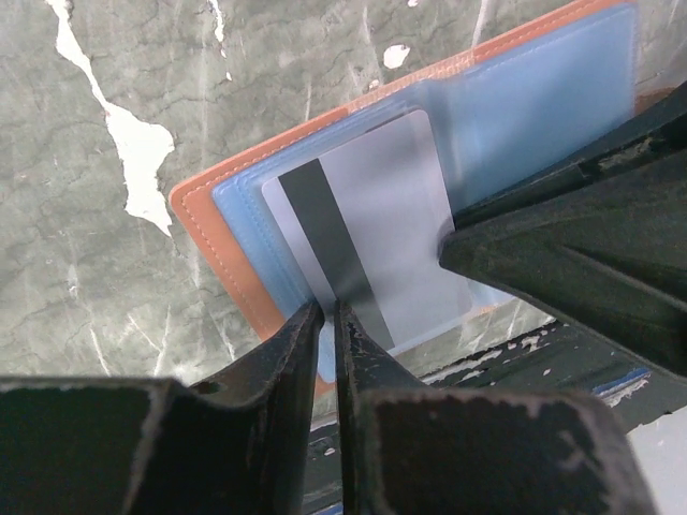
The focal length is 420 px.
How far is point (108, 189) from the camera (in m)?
0.121
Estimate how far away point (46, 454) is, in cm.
2.9
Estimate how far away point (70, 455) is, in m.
0.029
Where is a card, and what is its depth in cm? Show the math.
Pixel: (361, 214)
Endpoints: (307, 280), (450, 210)
Apparent size = sqrt((450 - 307)^2 + (280 - 210)^2) = 159 px
Actual size ≈ 5.4 cm
Depth = focal length * actual size / apparent size = 420 * 5.4 / 159 = 14.3 cm
